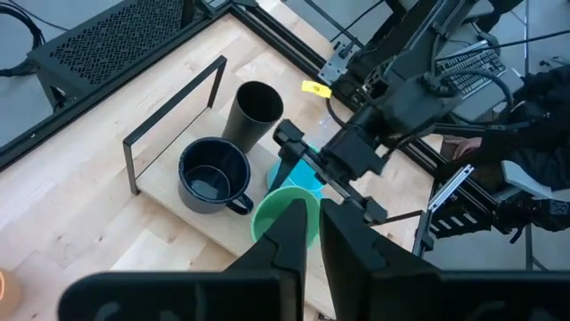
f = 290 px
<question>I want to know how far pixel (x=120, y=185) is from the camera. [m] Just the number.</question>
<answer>0.470</answer>
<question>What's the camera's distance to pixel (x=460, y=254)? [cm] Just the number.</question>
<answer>200.7</answer>
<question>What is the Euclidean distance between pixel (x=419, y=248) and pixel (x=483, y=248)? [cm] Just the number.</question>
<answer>190.7</answer>
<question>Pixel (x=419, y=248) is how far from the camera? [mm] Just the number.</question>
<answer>691</answer>
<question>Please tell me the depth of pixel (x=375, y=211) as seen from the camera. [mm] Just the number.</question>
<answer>353</answer>
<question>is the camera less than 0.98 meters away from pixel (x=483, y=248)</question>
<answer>Nope</answer>
